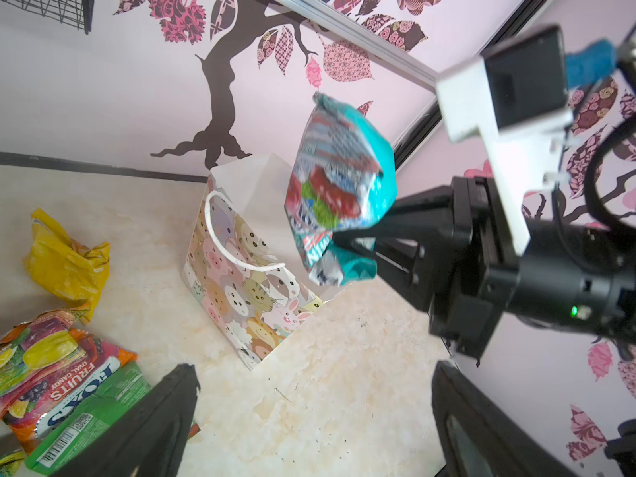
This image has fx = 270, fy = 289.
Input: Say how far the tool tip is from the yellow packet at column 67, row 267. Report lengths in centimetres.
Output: 43.7
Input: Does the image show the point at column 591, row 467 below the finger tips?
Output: yes
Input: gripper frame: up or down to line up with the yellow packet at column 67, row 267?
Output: down
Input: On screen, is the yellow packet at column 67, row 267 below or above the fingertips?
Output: above
